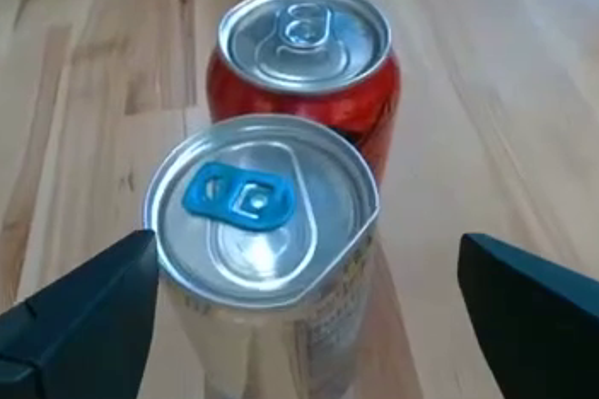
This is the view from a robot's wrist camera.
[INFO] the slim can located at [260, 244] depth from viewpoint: 12.3cm
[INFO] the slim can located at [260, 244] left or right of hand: left
